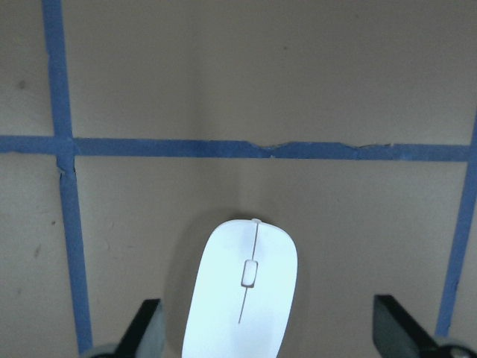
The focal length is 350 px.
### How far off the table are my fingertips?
I'd estimate 58mm.

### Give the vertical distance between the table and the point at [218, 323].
Its height is 22mm.

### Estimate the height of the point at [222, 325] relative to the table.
It's 22mm up.

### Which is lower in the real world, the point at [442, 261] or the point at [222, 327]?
The point at [442, 261] is lower.

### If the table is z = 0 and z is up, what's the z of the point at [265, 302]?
Its height is 23mm.

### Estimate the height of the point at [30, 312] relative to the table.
It's 0mm up.

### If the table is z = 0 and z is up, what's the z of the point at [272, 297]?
Its height is 22mm.

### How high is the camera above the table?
The camera is at 197mm.

